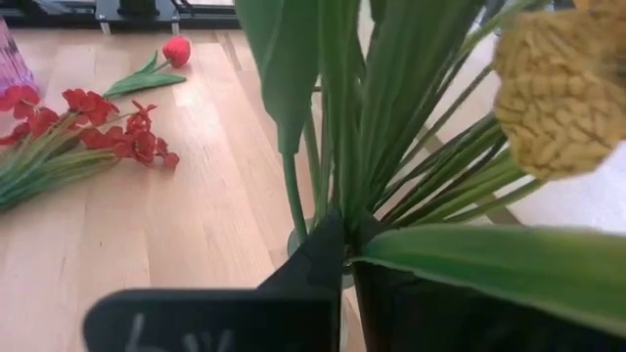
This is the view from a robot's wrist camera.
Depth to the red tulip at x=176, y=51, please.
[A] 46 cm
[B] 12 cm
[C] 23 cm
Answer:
[A]
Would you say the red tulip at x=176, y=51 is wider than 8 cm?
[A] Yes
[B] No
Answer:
[B]
